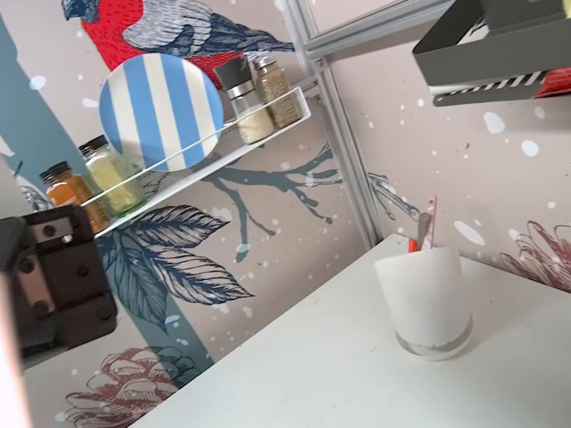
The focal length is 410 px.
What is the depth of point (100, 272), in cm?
22.2
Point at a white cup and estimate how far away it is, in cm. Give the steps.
Pixel: (420, 279)
Edges: (390, 314), (468, 297)
Size in the image = √((468 - 390)² + (314 - 297)²) = 80 px
True size ≈ 10.6 cm
Depth = focal length · true size / size in the image = 410 · 10.6 / 80 = 54.3 cm
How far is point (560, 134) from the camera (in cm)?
52.0
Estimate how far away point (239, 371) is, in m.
0.746
